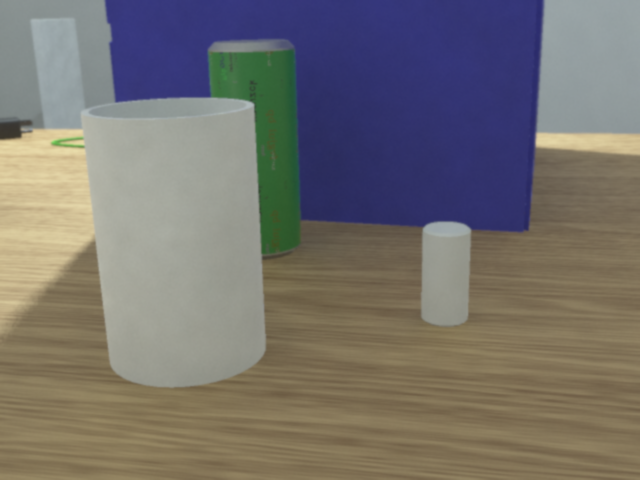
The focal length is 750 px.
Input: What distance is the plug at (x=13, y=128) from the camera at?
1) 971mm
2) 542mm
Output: 1
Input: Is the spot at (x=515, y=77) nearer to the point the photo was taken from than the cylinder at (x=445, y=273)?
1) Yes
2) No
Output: 2
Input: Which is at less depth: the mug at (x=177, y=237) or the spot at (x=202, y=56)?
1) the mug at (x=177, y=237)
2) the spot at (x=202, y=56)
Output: 1
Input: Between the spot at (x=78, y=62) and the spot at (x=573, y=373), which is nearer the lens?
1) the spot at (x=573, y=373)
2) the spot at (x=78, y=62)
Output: 1
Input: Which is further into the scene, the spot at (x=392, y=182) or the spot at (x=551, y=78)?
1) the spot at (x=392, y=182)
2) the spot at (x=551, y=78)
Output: 2
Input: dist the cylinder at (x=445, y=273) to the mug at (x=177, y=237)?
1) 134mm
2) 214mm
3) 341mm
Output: 1
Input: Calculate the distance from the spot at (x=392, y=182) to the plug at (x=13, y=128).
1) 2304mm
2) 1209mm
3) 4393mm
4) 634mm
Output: 4
